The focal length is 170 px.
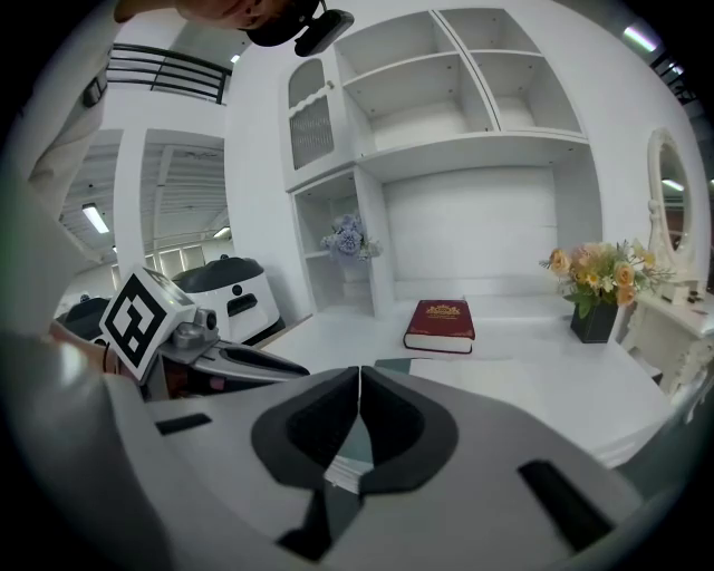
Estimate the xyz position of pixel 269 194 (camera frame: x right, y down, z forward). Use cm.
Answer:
(-59.3, -59.7, 94.0)

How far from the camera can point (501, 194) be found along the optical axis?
1.549ft

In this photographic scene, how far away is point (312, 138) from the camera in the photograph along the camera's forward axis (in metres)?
0.460

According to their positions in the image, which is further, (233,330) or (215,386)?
(233,330)

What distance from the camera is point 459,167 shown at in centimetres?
49.3

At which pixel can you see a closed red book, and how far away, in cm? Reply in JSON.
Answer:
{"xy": [443, 325], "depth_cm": 39.1}

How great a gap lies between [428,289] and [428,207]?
33.4cm

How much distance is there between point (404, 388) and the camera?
0.073 metres

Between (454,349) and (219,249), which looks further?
(219,249)

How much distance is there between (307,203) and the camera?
0.631 m

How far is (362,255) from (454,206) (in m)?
0.438

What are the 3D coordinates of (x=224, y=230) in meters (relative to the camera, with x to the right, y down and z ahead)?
(-3.991, -1.646, 4.036)

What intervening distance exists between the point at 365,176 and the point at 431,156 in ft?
0.710

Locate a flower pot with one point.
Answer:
[596, 302]

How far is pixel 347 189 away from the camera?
0.616m

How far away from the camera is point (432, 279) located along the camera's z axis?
26.34 inches

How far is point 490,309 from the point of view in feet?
1.569

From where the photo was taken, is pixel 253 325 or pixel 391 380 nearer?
pixel 391 380

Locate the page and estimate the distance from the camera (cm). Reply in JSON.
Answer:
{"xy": [490, 374], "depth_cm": 25.3}

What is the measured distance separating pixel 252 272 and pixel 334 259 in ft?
1.986
